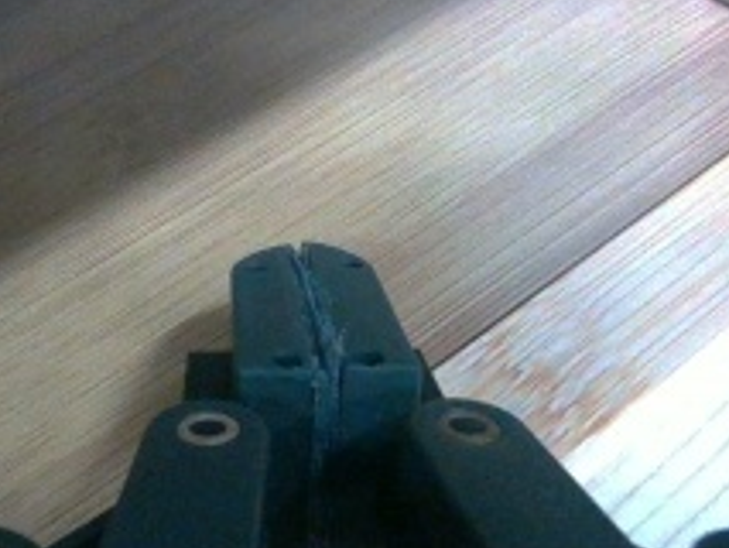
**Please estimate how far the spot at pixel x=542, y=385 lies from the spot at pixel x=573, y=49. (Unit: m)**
0.075m.

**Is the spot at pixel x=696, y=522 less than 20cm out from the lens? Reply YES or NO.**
YES.

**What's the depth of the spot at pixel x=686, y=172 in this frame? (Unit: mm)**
135mm.

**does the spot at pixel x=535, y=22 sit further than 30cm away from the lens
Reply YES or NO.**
NO.

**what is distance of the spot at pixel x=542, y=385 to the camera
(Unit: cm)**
10.7cm.

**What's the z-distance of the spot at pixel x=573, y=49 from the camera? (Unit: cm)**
15.2cm.

